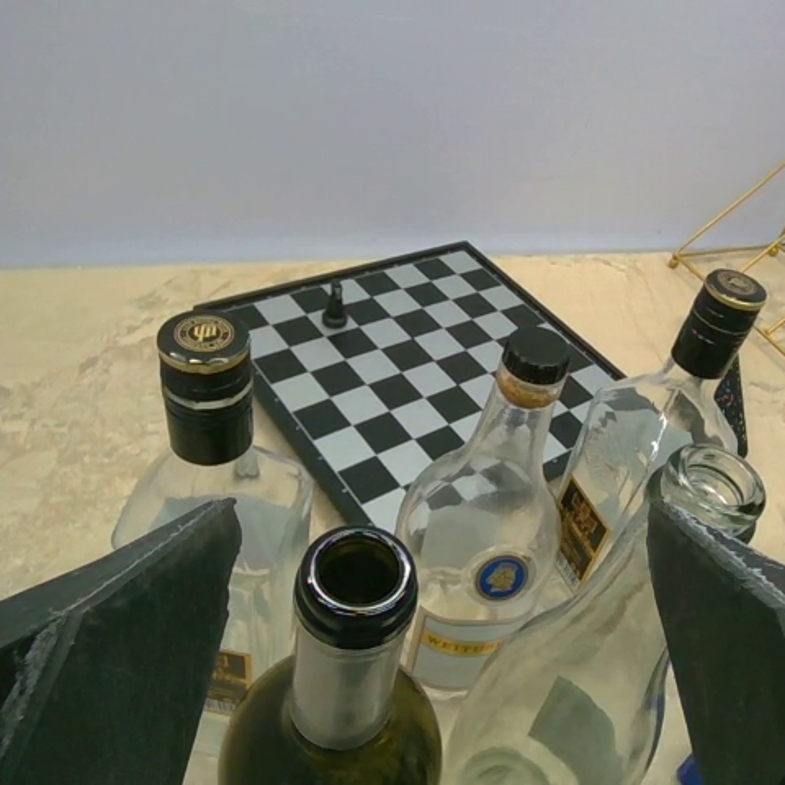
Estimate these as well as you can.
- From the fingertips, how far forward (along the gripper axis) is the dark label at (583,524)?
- About 13.9 centimeters along the axis.
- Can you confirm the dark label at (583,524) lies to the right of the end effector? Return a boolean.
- True
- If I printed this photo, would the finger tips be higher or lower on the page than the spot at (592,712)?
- The finger tips are higher in the photo.
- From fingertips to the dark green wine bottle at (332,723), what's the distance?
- Approximately 8.0 centimeters.
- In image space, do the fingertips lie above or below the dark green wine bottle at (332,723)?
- The fingertips appear above the dark green wine bottle at (332,723) in the image.
